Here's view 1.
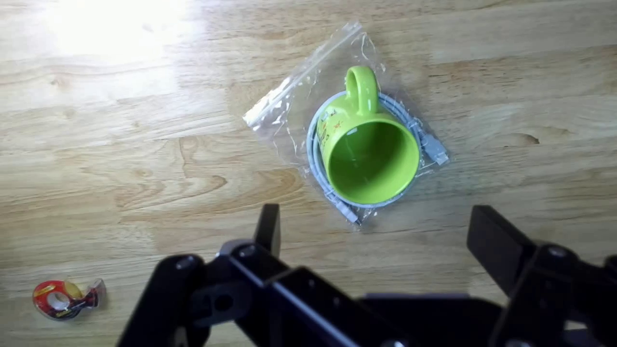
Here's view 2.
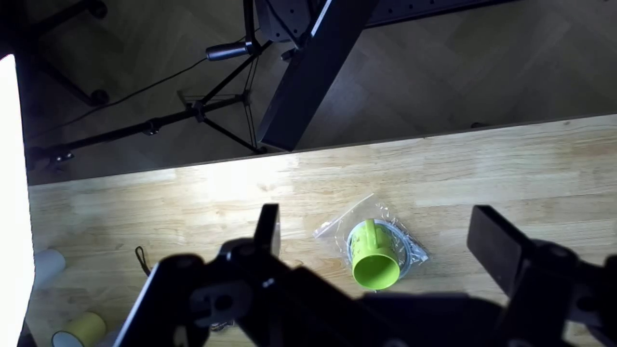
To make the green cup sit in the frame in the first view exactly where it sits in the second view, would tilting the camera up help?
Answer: Yes
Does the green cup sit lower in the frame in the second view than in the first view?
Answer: Yes
